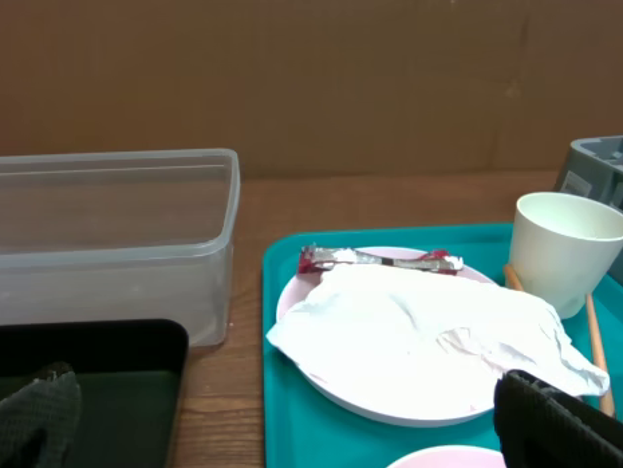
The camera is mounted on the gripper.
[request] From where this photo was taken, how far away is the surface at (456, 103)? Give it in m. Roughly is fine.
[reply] 0.58 meters
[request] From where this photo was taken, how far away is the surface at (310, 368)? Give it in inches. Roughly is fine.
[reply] 11 inches
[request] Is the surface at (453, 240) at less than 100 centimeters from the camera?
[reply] yep
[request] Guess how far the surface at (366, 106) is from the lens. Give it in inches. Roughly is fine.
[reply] 23 inches
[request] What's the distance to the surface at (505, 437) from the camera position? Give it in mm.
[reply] 94 millimeters
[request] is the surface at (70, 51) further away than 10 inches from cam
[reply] yep
